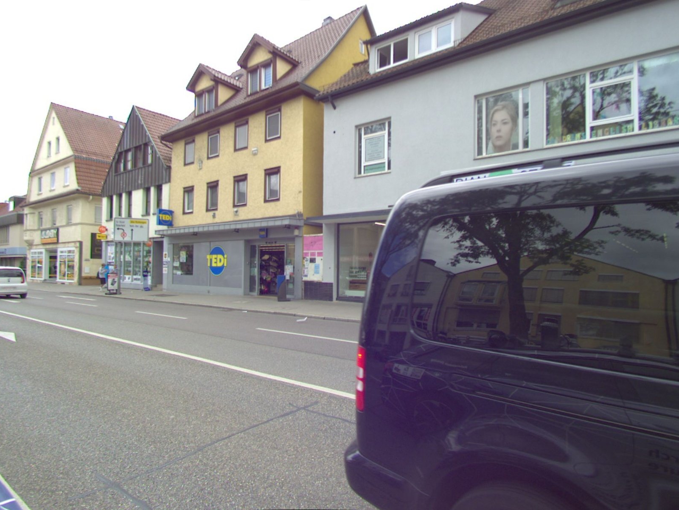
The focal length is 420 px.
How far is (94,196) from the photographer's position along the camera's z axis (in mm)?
31848

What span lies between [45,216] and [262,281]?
2746 centimetres

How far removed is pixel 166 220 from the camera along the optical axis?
23.3 m

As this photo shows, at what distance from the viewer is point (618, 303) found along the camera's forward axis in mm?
2673

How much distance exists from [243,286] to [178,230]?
205 inches

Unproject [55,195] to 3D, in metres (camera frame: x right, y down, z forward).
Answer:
(-24.54, -5.01, 34.85)

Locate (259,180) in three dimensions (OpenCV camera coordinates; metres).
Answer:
(-3.75, -3.37, 19.44)

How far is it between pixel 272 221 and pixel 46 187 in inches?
1199

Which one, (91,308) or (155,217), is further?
(155,217)

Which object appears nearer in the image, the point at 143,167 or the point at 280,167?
the point at 280,167

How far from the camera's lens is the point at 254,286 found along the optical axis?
20165mm

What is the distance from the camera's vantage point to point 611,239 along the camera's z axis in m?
1.38

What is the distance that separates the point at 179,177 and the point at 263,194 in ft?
23.8

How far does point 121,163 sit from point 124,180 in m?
1.98

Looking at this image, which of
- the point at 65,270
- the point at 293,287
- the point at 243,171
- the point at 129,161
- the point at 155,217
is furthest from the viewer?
the point at 65,270

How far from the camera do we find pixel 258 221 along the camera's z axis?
59.0ft

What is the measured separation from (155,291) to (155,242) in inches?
114

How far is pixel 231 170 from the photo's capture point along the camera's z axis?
20711 mm

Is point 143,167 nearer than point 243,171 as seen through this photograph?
No

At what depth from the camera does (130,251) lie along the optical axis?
26962 mm

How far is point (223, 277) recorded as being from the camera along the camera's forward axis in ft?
68.2

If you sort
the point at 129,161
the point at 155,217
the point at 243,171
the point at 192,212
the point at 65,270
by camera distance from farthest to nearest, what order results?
the point at 65,270 → the point at 129,161 → the point at 155,217 → the point at 192,212 → the point at 243,171

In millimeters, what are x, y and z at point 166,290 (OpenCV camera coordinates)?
(-10097, 2021, 23977)
